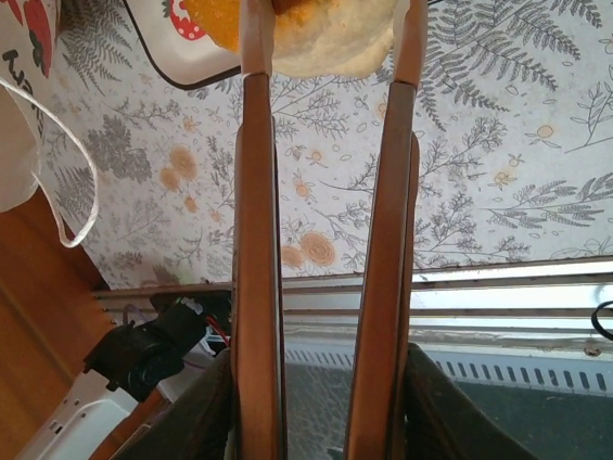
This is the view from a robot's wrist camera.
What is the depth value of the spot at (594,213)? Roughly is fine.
Its depth is about 27 centimeters.
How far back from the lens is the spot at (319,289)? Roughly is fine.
The depth is 45 centimeters.
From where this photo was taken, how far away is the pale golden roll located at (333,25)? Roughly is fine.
It's about 14 centimeters away.
